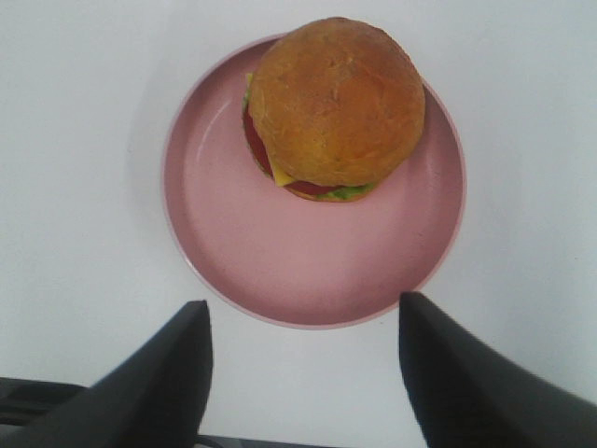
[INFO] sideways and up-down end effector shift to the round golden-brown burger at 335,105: 23 mm right; 34 mm up.
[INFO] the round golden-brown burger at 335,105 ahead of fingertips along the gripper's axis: 152 mm.
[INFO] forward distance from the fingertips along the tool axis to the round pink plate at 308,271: 194 mm.
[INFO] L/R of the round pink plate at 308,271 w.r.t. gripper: Right.
